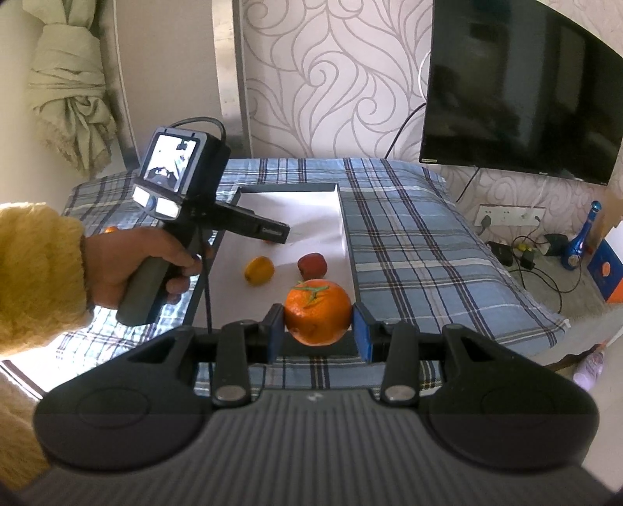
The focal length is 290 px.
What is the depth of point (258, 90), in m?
0.68
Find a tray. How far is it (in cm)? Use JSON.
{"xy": [312, 211], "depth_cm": 48.6}
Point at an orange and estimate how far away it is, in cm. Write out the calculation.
Pixel: (319, 308)
Endpoints: (316, 279), (320, 345)
Size in the image = sqrt((320 - 316)^2 + (345 - 279)^2) = 66 px
Physical size: about 3.3 cm
Depth = focal length * physical size / size in the image = 290 * 3.3 / 66 = 14.5 cm
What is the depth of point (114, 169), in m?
0.71
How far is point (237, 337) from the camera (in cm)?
8.3
